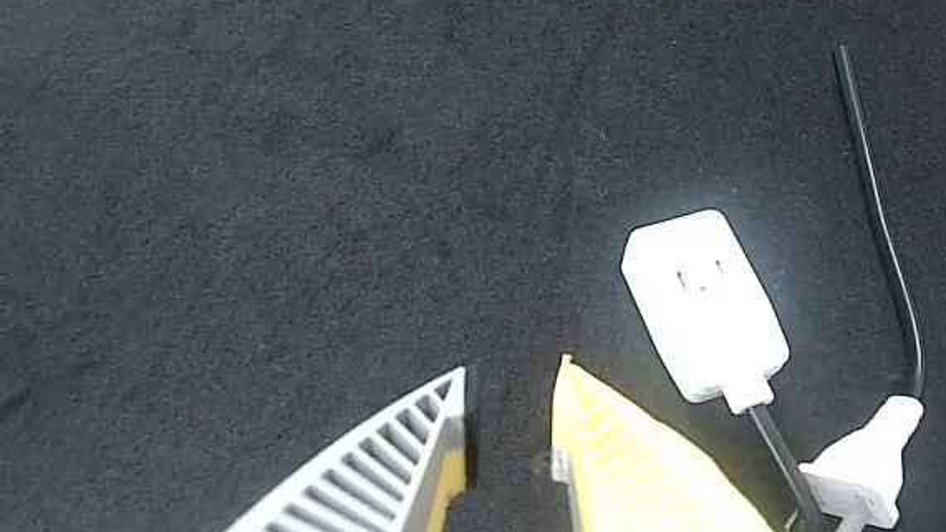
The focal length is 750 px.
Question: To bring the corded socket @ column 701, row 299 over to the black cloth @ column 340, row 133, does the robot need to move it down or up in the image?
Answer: up

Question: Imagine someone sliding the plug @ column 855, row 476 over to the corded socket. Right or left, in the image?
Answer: left

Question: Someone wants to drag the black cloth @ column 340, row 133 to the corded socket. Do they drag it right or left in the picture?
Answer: right

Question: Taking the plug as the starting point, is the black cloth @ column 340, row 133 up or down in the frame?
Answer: up

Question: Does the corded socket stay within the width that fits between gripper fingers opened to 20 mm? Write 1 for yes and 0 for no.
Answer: 0

